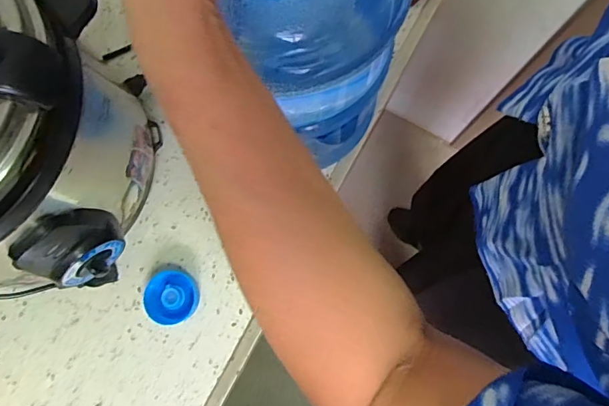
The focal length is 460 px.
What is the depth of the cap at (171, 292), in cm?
51.6
